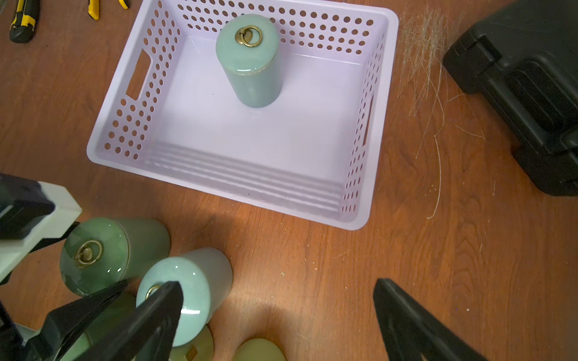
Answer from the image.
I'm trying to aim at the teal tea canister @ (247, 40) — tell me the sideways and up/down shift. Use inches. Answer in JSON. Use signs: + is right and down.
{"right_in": -1.5, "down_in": -4.5}
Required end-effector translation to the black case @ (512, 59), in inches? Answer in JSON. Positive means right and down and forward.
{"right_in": 10.8, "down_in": -3.8, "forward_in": 8.3}
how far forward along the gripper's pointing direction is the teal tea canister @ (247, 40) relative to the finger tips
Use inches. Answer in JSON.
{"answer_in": 8.4}
